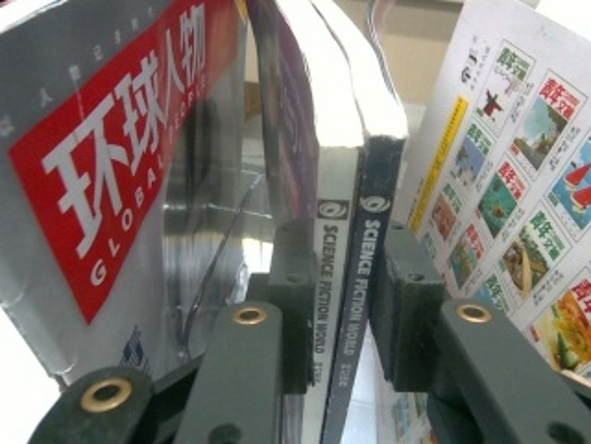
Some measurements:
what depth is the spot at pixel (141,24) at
Looks like 10.9 cm.
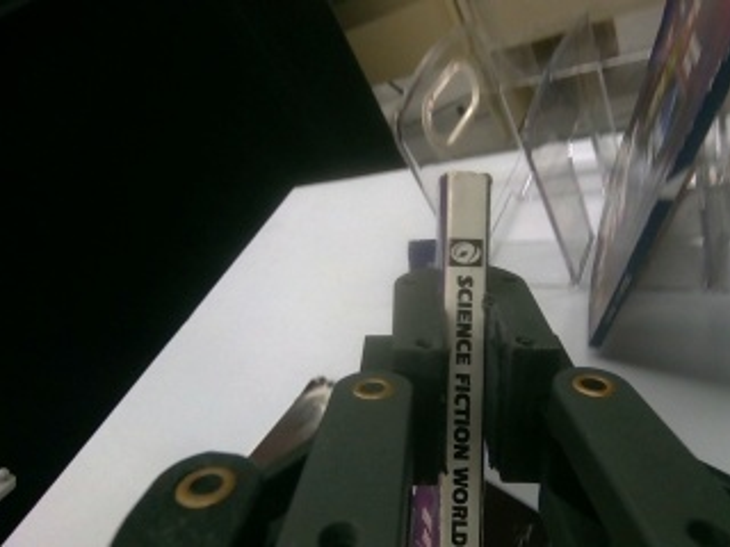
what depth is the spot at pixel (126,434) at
Looks like 46.8 cm.
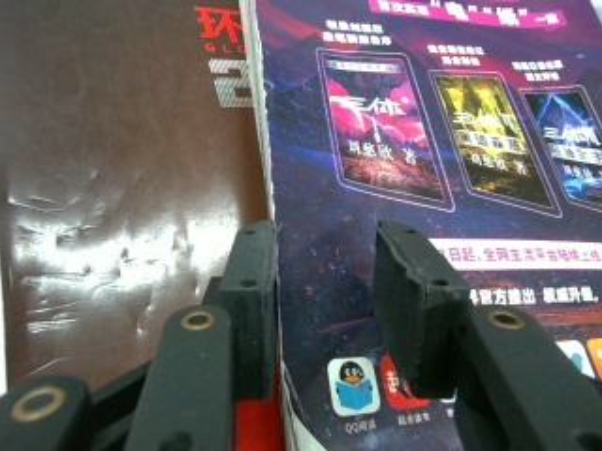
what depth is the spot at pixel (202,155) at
Looks like 13.0 cm.
